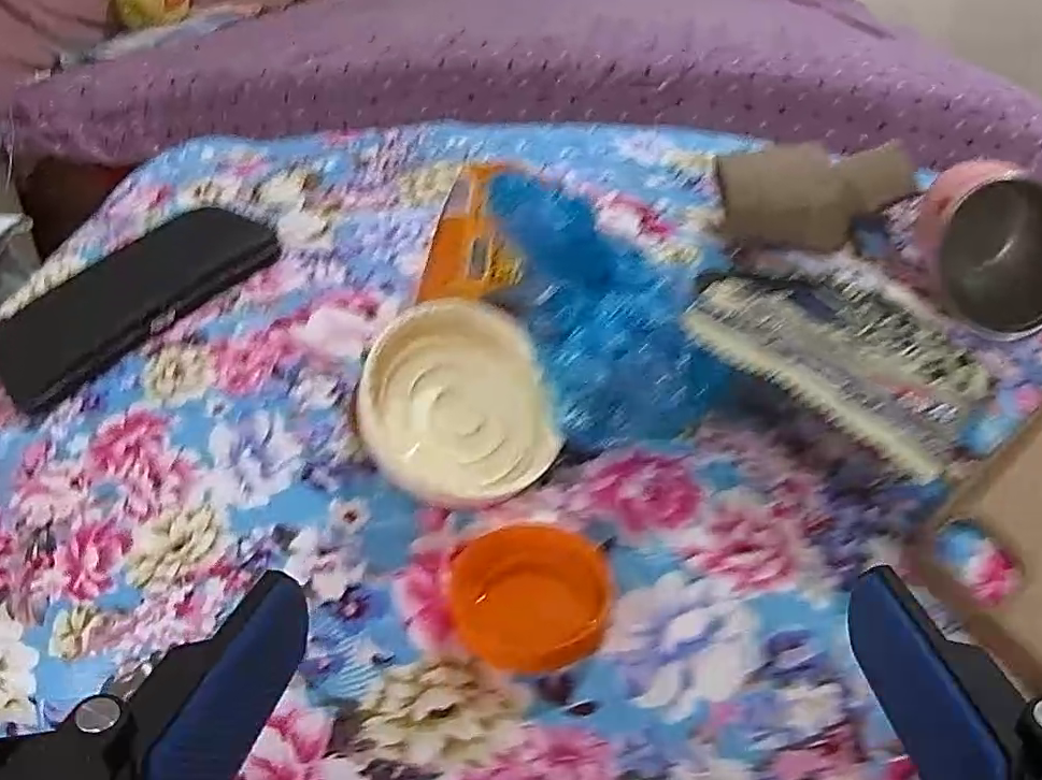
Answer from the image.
Input: If the image were flipped horizontally, which would be further left, the cardboard tube or the cream lid?
Output: the cardboard tube
Input: If the cardboard tube drifted to the left in the image, would it gain clearance from the cream lid?
Output: no
Input: If the picture were mirrored top-to-bottom, would the black phone then sit nearer the bottom edge than the orange cap at (529, 592)?
Output: yes
Input: Would the black phone have to shift right in the image to move horizontally toward the orange cap at (529, 592)?
Output: yes
Input: If a cord tied at the lens exactly reached the orange cap at (529, 592), would it be too short for the cardboard tube?
Output: yes
